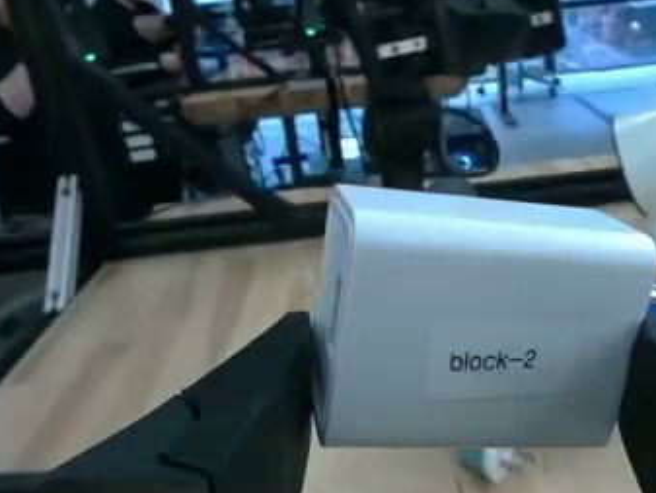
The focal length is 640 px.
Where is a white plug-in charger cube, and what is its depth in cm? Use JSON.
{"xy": [481, 308], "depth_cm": 9.3}
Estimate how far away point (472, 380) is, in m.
0.10
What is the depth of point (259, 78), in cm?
188.0
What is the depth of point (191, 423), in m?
0.07
